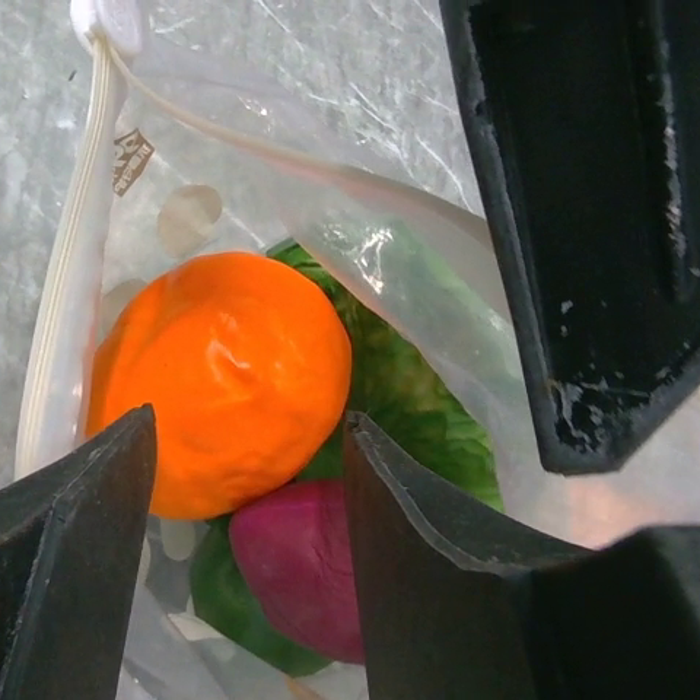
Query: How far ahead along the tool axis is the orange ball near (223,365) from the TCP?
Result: 0.024 metres
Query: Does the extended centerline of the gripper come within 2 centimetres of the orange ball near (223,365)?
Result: yes
